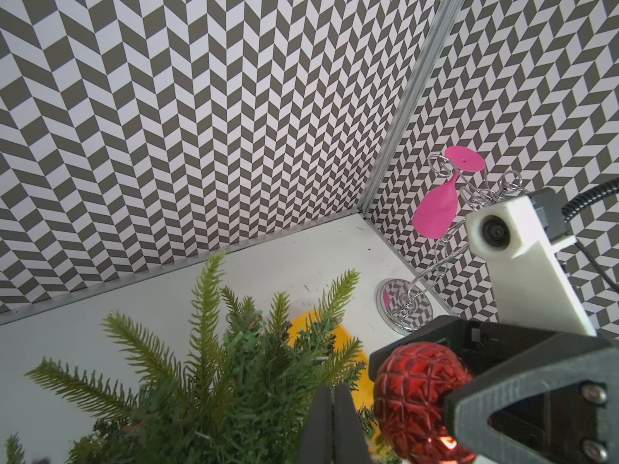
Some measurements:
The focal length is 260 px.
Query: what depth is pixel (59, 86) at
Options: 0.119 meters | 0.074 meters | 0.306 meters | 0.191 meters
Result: 0.306 meters
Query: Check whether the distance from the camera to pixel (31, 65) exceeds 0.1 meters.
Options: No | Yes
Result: Yes
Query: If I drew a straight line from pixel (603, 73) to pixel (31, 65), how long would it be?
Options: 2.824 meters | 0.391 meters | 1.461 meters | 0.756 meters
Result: 0.756 meters
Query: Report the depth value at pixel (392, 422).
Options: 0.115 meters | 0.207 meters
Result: 0.115 meters
